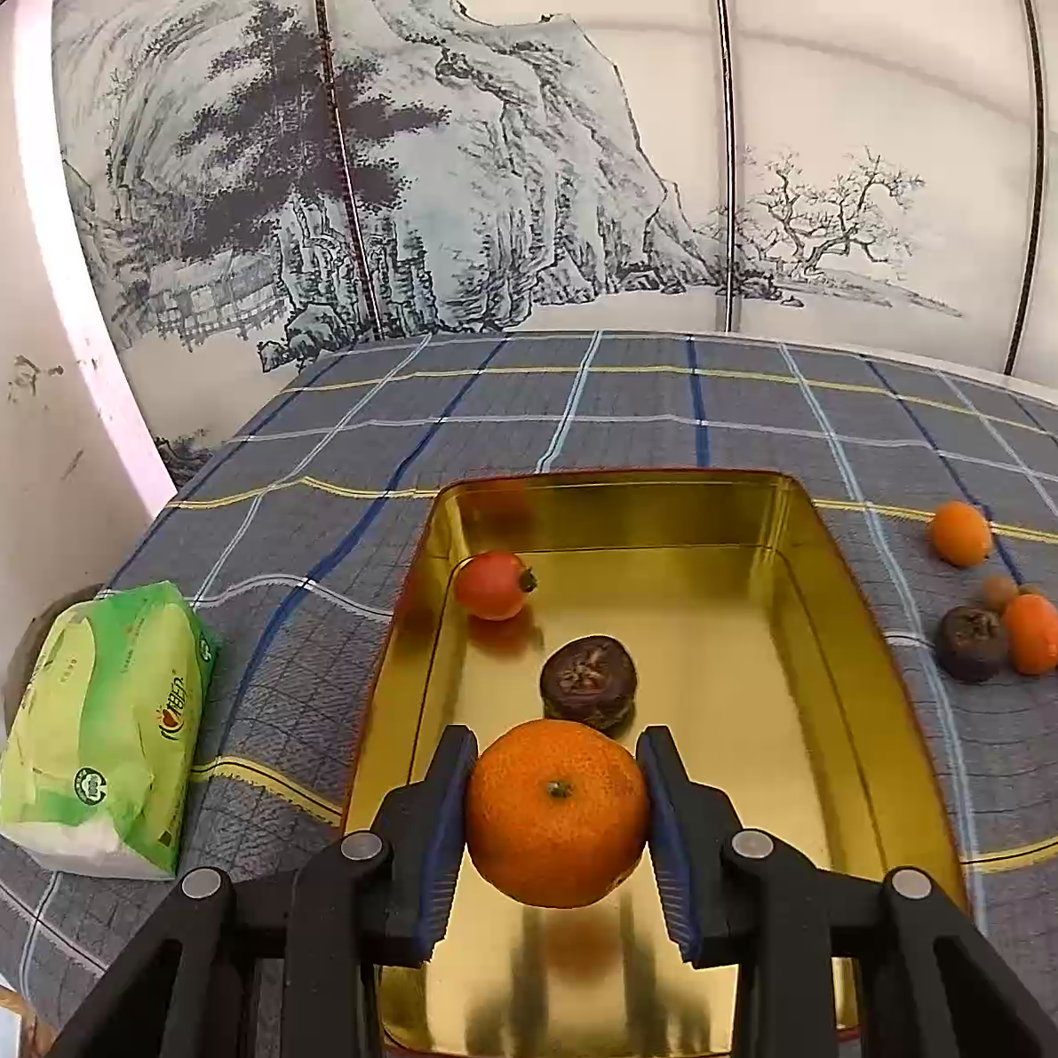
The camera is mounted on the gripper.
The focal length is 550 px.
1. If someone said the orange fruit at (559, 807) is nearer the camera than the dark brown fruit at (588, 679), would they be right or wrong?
right
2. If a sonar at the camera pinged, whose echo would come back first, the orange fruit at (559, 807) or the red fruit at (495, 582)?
the orange fruit
